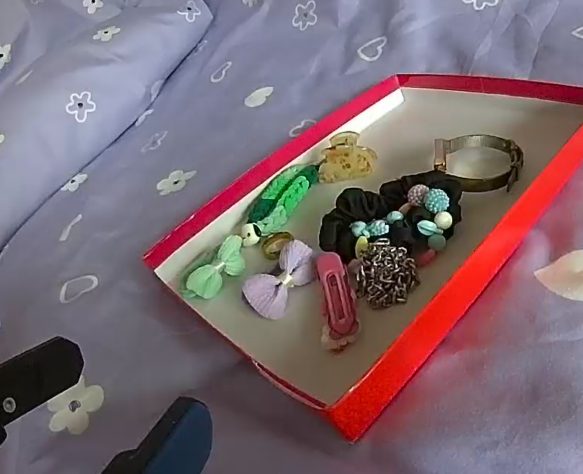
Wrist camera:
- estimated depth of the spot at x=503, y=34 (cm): 41.3
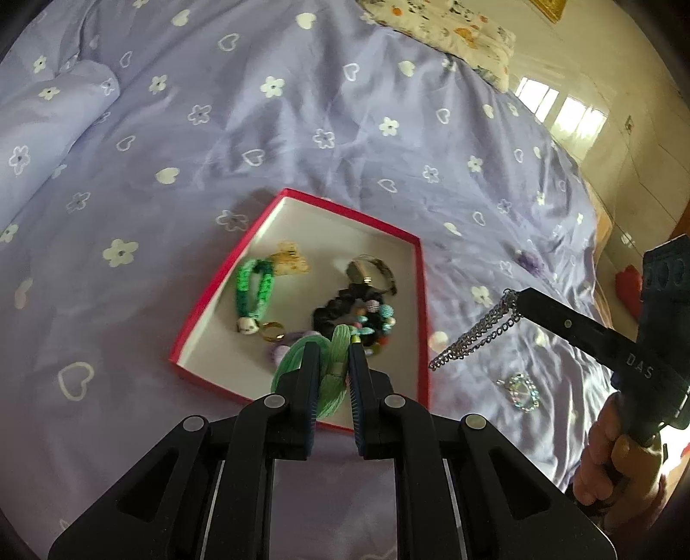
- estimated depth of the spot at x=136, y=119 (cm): 31.8
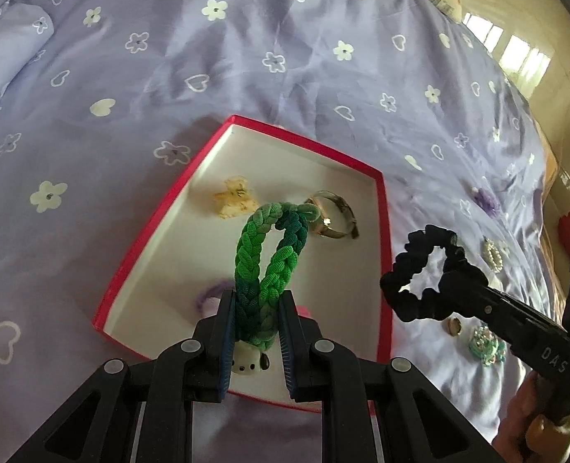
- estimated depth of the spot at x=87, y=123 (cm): 22.6
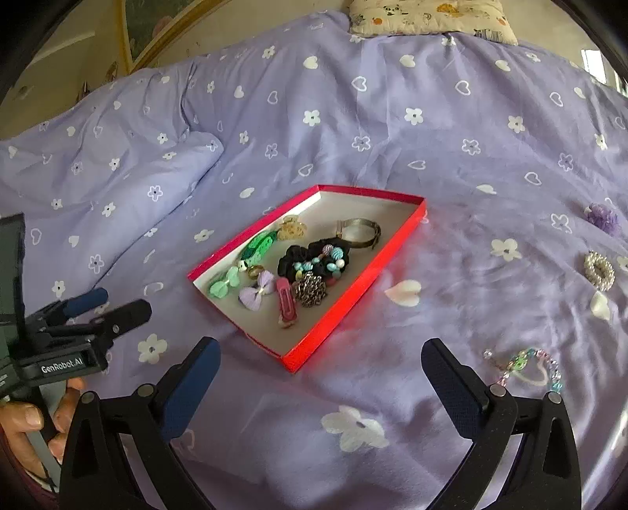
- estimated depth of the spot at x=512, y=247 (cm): 21.9
